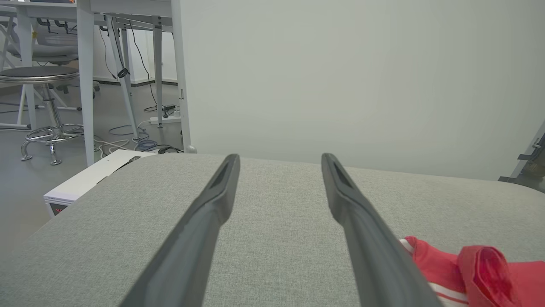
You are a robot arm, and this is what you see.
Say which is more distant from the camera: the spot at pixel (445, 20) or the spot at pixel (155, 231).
The spot at pixel (445, 20).

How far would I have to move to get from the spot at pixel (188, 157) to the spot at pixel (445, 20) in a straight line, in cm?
76.0cm.

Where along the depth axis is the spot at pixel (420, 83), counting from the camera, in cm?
60.6cm.

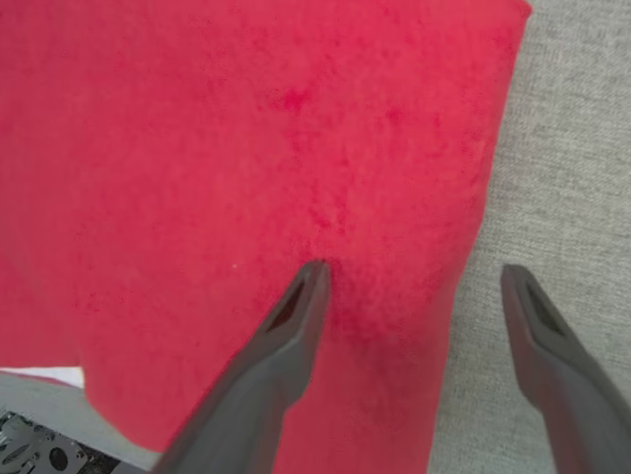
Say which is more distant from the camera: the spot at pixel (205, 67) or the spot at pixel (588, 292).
The spot at pixel (205, 67).

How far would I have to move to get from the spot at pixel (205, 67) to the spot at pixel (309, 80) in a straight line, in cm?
3.4cm.

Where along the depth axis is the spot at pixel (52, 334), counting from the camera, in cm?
17.6cm.

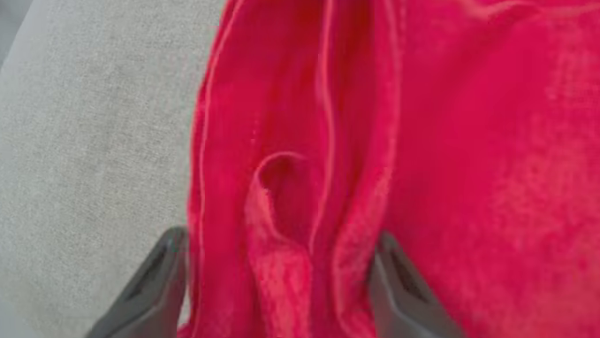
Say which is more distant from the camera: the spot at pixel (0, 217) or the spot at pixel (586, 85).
The spot at pixel (0, 217).

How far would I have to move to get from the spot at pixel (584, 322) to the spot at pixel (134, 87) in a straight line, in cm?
24.7cm.

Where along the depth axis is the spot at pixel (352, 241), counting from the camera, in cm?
9.7cm.

